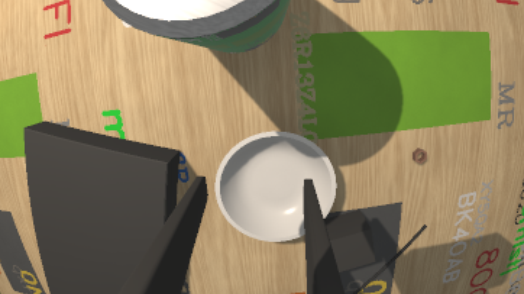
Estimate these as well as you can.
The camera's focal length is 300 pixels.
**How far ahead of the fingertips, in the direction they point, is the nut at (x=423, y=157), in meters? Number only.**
0.094

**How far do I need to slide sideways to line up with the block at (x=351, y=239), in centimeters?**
5.6 right

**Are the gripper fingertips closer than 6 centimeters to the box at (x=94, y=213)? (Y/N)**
N

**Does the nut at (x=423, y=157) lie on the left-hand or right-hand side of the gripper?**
right

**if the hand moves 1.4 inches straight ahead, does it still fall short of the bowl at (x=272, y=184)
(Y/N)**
Y

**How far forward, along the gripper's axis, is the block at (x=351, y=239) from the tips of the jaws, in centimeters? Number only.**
5.5

